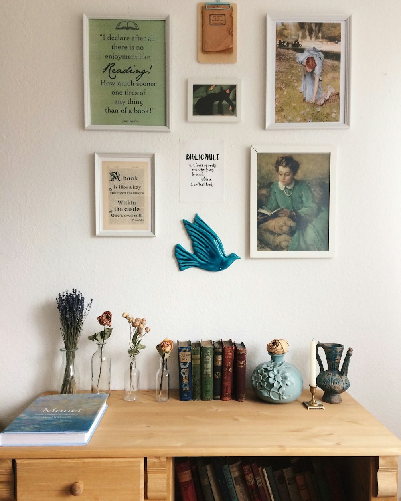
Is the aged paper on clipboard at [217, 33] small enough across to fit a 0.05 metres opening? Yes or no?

No

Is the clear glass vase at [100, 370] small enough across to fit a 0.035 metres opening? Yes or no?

No

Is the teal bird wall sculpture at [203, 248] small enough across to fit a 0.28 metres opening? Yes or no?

Yes

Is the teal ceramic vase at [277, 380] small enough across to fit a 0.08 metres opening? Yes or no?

No

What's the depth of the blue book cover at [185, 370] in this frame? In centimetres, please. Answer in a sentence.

The estimated depth of the blue book cover at [185, 370] from the camera is 182.1 centimetres.

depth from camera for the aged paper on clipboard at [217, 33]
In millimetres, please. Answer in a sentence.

The aged paper on clipboard at [217, 33] has a depth from the camera of 1880 millimetres.

